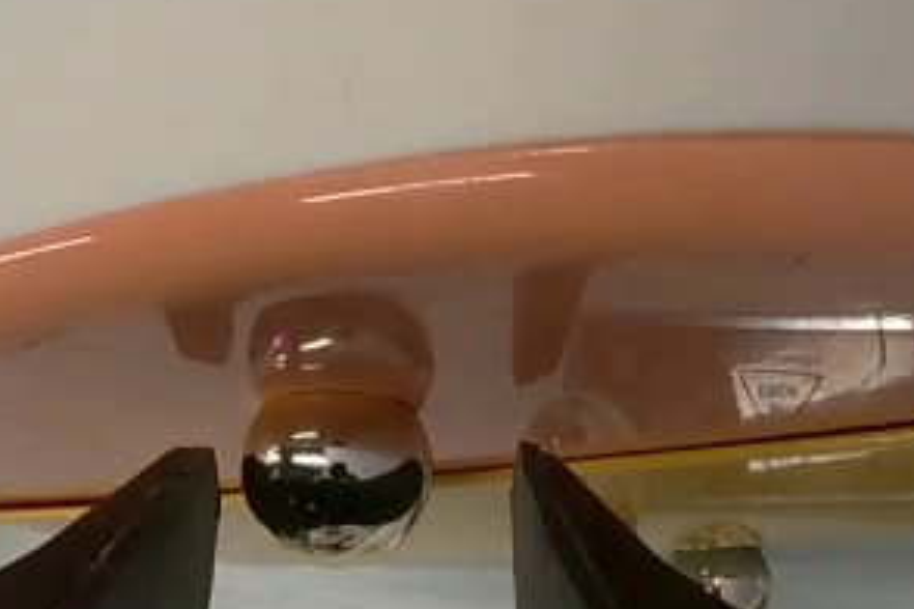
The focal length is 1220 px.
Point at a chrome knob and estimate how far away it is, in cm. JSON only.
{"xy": [334, 464], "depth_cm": 13.6}
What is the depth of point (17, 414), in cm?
15.1
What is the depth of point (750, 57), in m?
0.098
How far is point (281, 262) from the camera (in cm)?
10.7
